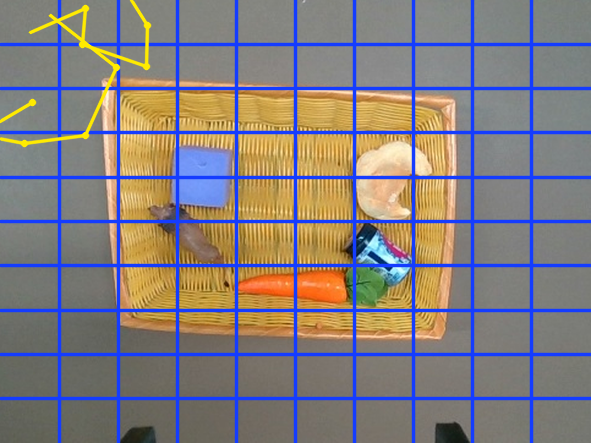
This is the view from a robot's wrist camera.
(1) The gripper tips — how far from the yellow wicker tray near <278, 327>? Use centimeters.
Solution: 41.1 cm
